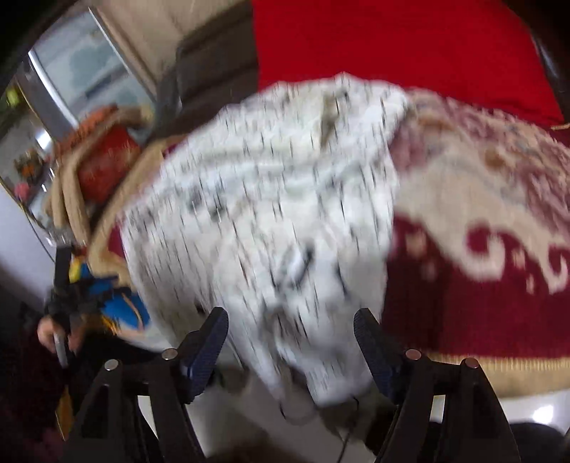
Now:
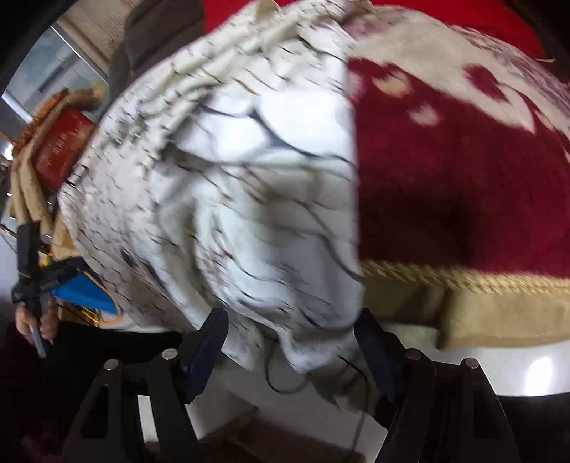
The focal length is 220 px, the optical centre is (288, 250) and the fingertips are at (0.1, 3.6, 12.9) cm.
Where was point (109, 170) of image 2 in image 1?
[185, 231]
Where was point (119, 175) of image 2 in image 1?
[200, 243]
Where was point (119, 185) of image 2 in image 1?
[200, 251]
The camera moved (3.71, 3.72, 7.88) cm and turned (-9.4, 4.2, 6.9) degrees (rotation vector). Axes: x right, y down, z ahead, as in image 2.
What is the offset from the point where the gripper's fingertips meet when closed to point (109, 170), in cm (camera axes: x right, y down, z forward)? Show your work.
Match in image 1: (185, 231)
Lens distortion: too large to triangulate
Estimated depth ≈ 16.6 cm
Right of the camera ≈ -19.4 cm
Down from the camera ≈ -8.7 cm
Offset = (right, down, depth) − fingertips = (-19.4, -8.7, 16.6) − (0.1, 3.6, 12.9) = (-19.5, -12.3, 3.7) cm
Would the fingertips close on that exact spot? no
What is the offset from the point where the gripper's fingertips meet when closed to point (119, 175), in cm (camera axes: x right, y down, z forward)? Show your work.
Match in image 1: (200, 243)
Lens distortion: too large to triangulate
Estimated depth ≈ 15.3 cm
Right of the camera ≈ -16.0 cm
Down from the camera ≈ -7.1 cm
Offset = (right, down, depth) − fingertips = (-16.0, -7.1, 15.3) − (0.1, 3.6, 12.9) = (-16.1, -10.7, 2.4) cm
Would the fingertips close on that exact spot? no
